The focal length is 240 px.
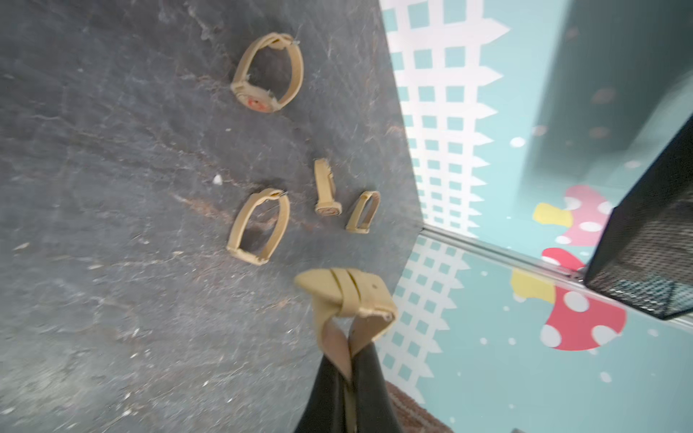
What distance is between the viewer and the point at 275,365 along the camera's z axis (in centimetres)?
11.9

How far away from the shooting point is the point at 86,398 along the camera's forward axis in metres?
0.123

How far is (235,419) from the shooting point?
0.097 meters

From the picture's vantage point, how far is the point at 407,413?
79 mm

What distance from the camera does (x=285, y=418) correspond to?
0.084m

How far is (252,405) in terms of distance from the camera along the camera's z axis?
10.6cm

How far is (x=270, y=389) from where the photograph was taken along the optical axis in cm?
7.1

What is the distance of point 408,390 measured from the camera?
7.1 centimetres
